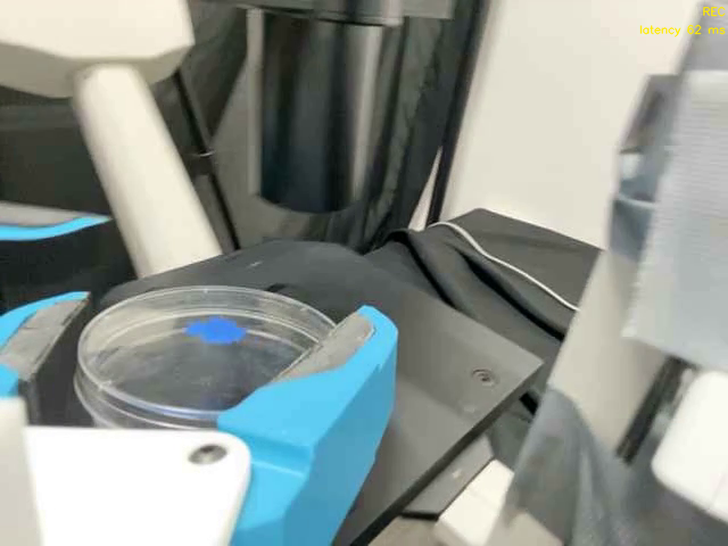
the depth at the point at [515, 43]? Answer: The photo places the point at [515, 43] at a depth of 88.5 cm.
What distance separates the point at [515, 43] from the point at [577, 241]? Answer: The actual distance between the point at [515, 43] and the point at [577, 241] is close to 36.9 cm.
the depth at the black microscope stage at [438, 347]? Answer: The camera depth at the black microscope stage at [438, 347] is 26.4 cm.
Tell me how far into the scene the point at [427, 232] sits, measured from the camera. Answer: The estimated depth of the point at [427, 232] from the camera is 83.2 cm.
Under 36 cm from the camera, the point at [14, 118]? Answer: no
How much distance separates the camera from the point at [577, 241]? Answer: The camera sees the point at [577, 241] at a depth of 90.3 cm.
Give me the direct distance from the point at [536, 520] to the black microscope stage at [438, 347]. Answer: The distance of the point at [536, 520] from the black microscope stage at [438, 347] is about 11.3 cm.
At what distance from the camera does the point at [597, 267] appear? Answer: The range from the camera to the point at [597, 267] is 12.2 cm.
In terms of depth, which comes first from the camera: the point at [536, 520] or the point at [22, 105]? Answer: Of the point at [536, 520] and the point at [22, 105], the camera is closer to the point at [536, 520].
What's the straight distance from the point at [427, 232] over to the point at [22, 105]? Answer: Measured point to point, the point at [427, 232] and the point at [22, 105] are 61.1 cm apart.
